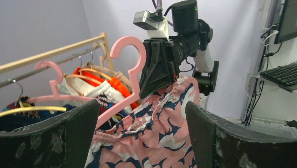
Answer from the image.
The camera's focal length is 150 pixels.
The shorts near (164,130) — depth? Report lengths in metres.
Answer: That's 0.376 m.
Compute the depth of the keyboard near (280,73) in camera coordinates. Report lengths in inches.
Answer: Maybe 26.4 in.
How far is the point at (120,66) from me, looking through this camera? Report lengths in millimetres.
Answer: Roughly 1089 mm from the viewpoint.
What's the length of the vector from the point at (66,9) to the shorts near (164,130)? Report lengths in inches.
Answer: I'd say 34.7 in.
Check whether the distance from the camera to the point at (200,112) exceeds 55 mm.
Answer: yes
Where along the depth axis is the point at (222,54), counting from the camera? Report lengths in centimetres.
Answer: Its depth is about 83.7 cm.
